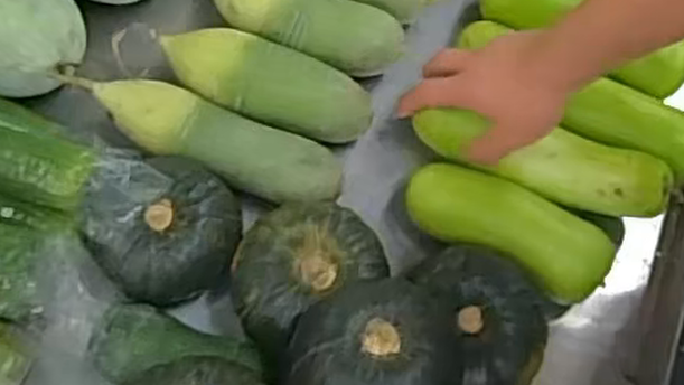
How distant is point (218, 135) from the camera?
66.3cm

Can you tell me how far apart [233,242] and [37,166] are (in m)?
0.143

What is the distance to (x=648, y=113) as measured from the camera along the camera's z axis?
680mm

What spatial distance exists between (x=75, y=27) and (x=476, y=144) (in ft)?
1.039

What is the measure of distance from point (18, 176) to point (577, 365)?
431 mm

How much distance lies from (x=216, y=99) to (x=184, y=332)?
182 mm

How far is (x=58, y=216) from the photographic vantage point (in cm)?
62.5

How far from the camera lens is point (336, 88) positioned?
0.683 metres

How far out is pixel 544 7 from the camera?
70.3 cm

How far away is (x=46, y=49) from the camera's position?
65.3 cm

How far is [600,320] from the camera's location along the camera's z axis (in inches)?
27.05

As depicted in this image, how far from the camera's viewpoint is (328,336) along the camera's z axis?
53.0 cm

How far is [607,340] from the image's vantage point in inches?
26.76

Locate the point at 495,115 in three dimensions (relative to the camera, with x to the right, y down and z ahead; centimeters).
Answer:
(11.0, -5.5, 61.9)

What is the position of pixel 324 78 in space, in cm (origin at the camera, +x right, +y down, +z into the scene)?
(-1.4, -9.0, 68.6)

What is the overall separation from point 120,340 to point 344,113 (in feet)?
0.770

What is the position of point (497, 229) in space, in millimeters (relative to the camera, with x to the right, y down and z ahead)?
(116, 27, 644)

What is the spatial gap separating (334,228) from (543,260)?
15.7cm
